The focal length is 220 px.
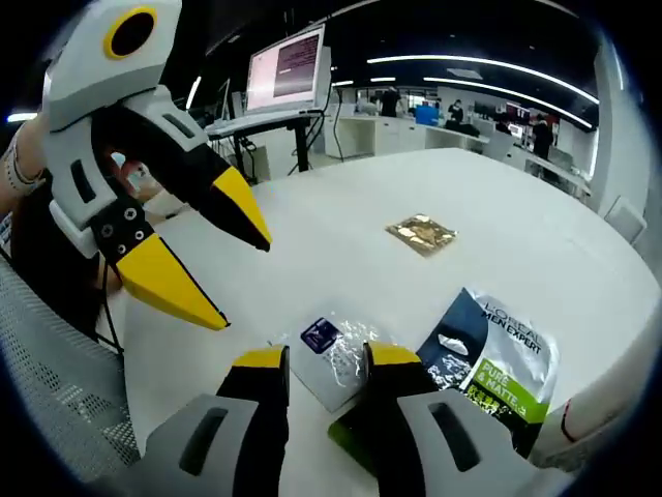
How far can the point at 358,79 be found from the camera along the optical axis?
414.2 centimetres

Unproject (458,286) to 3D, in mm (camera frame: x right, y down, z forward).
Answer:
(113, 32, 163)

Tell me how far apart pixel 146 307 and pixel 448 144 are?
2.891 m

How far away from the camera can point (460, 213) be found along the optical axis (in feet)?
0.886

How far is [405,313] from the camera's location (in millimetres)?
148

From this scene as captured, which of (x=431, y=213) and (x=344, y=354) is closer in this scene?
(x=344, y=354)

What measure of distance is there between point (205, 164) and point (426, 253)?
0.200 meters

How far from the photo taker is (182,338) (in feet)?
0.432

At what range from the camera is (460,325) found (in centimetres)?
12.9

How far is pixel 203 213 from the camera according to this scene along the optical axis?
0.104m

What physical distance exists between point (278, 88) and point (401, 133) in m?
2.229

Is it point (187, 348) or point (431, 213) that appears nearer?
point (187, 348)

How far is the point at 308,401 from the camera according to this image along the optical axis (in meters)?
0.101

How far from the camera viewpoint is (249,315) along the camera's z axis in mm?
153

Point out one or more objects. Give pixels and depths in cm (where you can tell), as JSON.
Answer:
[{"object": "gold sachet", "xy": [422, 232], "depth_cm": 23.3}, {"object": "clear sachet", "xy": [333, 352]}, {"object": "black-and-green pouch", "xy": [497, 362], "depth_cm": 9.8}]

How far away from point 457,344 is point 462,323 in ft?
0.064

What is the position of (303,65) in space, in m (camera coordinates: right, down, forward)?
(-0.060, -0.457, 0.400)

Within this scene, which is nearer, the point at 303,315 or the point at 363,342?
the point at 363,342
